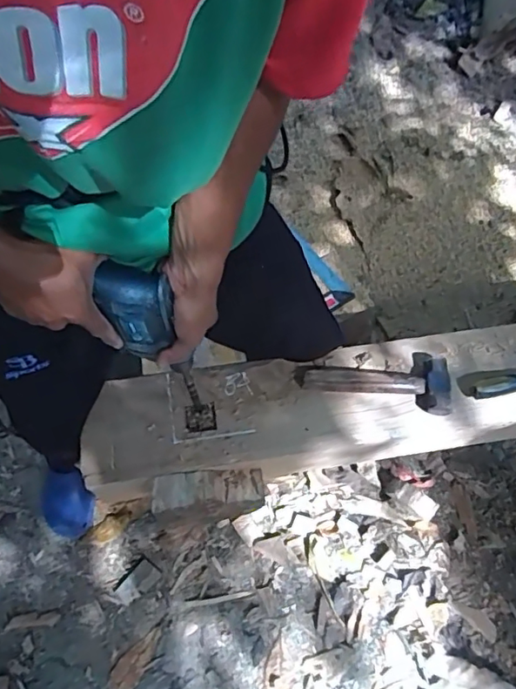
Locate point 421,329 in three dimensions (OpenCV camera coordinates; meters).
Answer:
(0.412, -0.029, 1.321)

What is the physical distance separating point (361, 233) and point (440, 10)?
2.776 feet

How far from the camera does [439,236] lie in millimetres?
1426

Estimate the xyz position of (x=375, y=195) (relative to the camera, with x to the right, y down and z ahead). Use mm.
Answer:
(324, -391, 1474)

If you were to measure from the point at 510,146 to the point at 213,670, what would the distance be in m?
1.53

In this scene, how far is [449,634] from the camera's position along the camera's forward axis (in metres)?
1.00

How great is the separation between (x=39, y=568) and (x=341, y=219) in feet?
3.63

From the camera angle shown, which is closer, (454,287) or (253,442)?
(253,442)

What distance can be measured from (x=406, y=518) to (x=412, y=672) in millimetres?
298

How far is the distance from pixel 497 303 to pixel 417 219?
0.32 m

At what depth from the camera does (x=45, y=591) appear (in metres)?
1.09

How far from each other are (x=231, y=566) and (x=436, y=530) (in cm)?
44.3

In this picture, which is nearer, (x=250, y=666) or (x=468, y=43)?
(x=250, y=666)

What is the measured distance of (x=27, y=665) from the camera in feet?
3.39

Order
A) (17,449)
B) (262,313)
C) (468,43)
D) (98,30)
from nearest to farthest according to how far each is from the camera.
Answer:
(98,30)
(262,313)
(17,449)
(468,43)

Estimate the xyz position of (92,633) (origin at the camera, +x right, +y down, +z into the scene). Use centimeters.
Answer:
(-33.0, 58.8, 105.0)

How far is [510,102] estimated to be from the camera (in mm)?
1573

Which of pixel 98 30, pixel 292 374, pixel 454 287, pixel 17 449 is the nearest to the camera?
pixel 98 30

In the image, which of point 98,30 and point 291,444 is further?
point 291,444

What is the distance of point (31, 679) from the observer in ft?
3.35

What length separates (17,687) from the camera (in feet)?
3.33

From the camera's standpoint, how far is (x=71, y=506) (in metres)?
1.11

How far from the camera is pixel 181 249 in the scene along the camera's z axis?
1.703 feet
